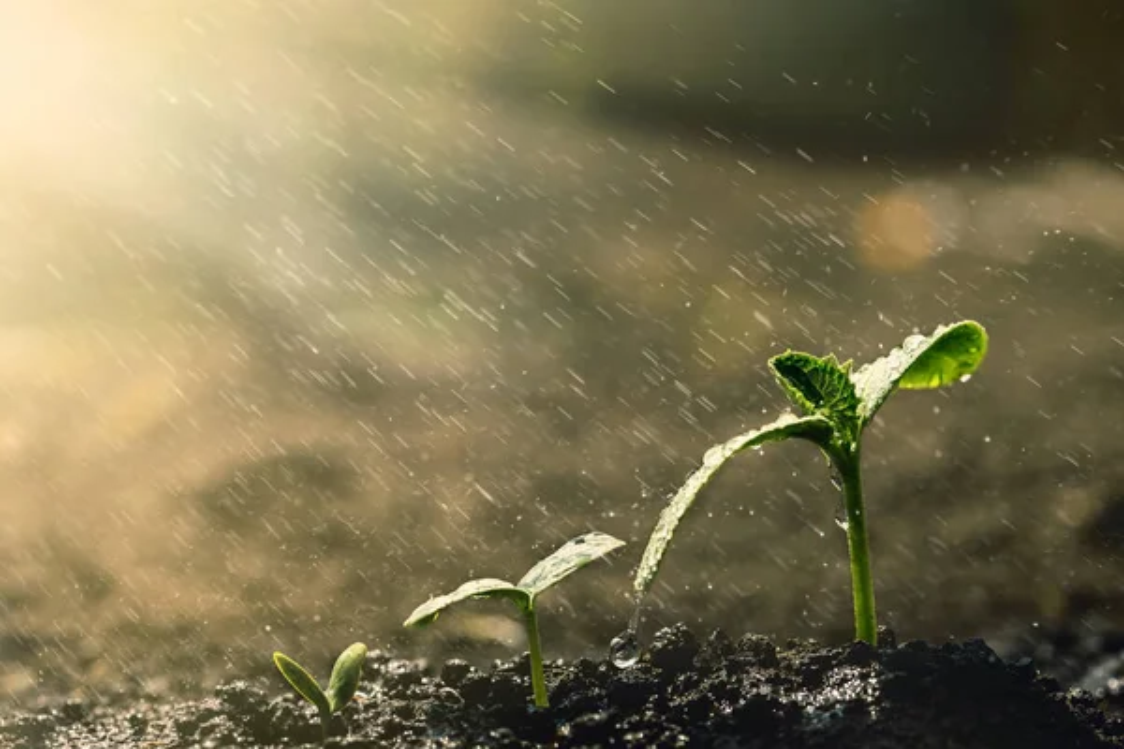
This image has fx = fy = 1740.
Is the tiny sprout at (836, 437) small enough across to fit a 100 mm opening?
Yes.
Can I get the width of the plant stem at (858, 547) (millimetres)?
~4 mm.
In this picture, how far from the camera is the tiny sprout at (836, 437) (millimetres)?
~308 mm.
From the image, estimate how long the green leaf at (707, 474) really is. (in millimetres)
~41 mm.
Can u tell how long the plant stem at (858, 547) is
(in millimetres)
~35 mm.
